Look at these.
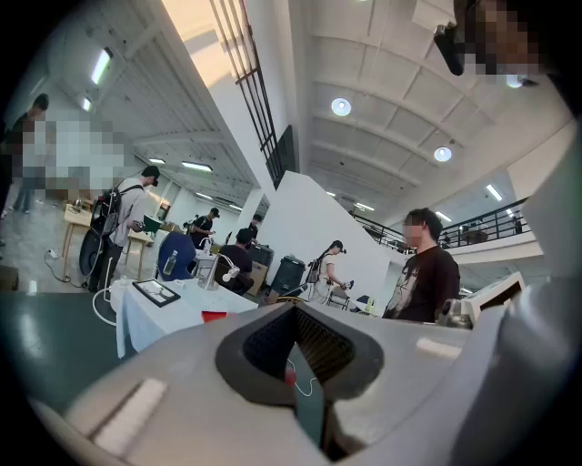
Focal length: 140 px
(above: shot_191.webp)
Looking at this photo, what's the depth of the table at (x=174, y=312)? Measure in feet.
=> About 1.4 feet.
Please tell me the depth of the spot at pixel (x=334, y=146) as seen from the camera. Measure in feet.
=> About 14.8 feet.
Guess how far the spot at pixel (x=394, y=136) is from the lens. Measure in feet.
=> About 10.4 feet.
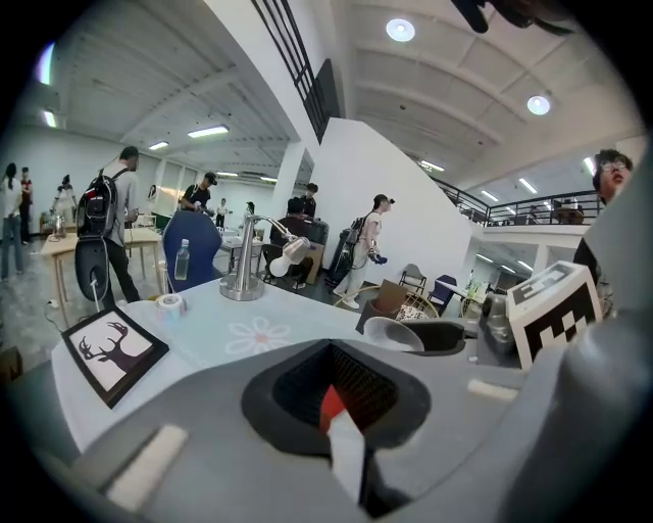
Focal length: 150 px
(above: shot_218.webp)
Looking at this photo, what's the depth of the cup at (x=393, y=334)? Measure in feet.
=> About 0.6 feet.
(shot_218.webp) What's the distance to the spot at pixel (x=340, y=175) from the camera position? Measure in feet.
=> About 9.3 feet.
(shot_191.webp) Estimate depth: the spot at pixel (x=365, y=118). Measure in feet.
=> About 10.5 feet.
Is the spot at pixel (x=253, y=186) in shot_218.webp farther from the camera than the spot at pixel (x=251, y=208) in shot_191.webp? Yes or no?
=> Yes.
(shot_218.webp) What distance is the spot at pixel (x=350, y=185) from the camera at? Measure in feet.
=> About 9.3 feet.
